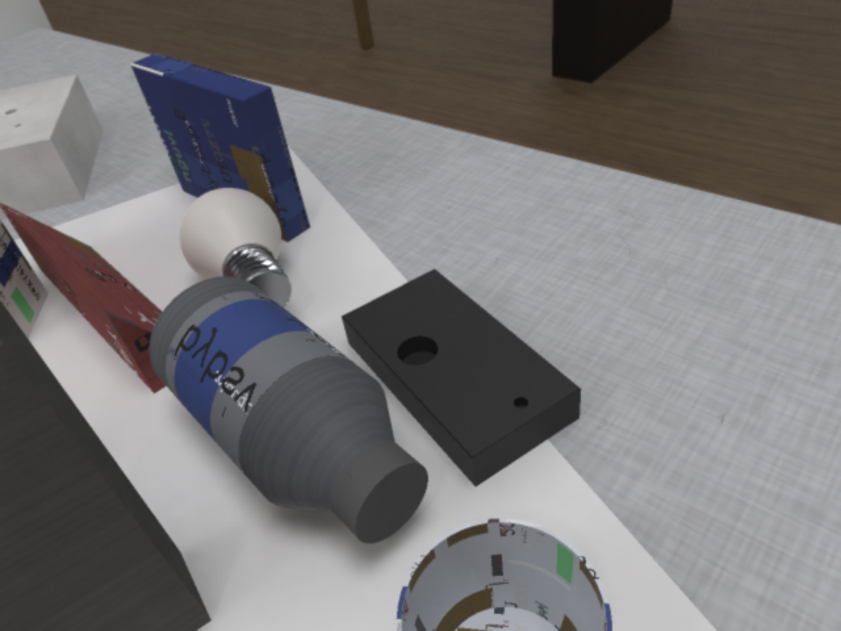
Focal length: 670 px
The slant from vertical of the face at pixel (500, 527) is 3 degrees.
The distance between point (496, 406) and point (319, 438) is 7.0cm.
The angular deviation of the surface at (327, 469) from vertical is 41 degrees.
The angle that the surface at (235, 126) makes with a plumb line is 0 degrees.
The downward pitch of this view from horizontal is 41 degrees.
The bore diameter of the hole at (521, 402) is 0.6cm.
